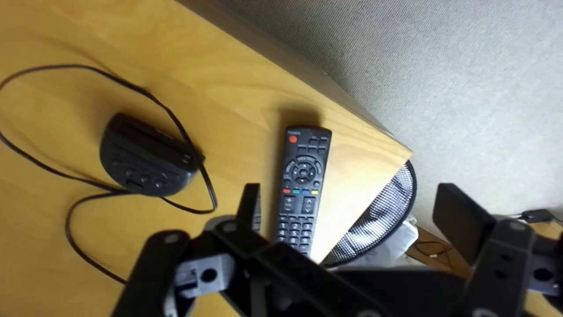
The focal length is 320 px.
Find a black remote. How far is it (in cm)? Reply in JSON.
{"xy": [308, 139], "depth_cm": 33.9}
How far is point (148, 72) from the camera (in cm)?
32.2
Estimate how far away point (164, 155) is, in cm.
32.3
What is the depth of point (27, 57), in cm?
30.8
